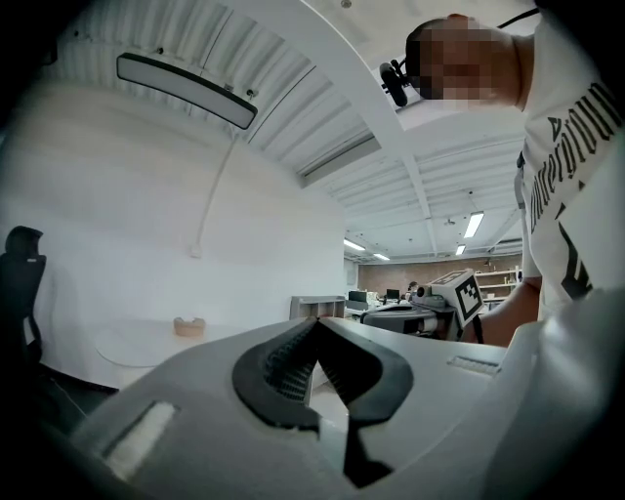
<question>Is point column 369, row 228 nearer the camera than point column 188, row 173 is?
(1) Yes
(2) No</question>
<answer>2</answer>
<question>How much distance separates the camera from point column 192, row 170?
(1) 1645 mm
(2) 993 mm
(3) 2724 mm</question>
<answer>2</answer>
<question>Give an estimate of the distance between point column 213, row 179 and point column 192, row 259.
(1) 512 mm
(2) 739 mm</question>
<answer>2</answer>
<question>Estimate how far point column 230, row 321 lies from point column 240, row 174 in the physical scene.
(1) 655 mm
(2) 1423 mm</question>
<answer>2</answer>
